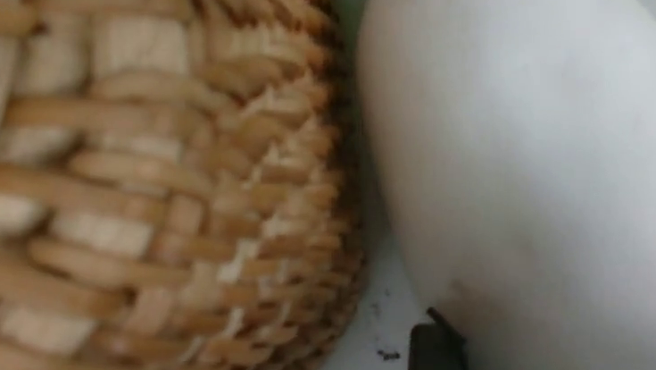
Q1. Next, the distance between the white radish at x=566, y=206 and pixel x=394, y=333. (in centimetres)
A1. ~6.1 cm.

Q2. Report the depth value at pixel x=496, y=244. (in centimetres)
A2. ~10.9 cm.

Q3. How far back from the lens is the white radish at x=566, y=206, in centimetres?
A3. ~10.5 cm.

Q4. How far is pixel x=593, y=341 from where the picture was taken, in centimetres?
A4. ~10.3 cm.

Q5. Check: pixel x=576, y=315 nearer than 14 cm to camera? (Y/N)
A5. Y.

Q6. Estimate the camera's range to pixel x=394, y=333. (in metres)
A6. ~0.158 m.

